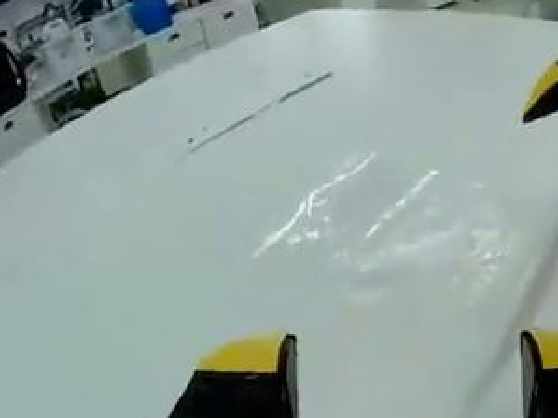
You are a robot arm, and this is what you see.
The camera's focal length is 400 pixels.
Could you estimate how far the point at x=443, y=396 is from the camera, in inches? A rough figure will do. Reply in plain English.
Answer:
Roughly 8 inches from the viewpoint.
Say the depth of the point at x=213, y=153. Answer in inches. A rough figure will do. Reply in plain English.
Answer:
Looks like 21 inches.
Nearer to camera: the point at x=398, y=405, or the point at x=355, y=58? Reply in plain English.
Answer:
The point at x=398, y=405 is nearer the lens.
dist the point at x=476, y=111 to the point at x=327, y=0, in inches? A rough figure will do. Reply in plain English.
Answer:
Estimated: 108 inches.
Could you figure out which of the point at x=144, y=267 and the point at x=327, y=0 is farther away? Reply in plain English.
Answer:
I think the point at x=327, y=0.
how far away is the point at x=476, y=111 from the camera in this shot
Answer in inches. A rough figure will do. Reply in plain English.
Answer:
The point at x=476, y=111 sits about 17 inches away.
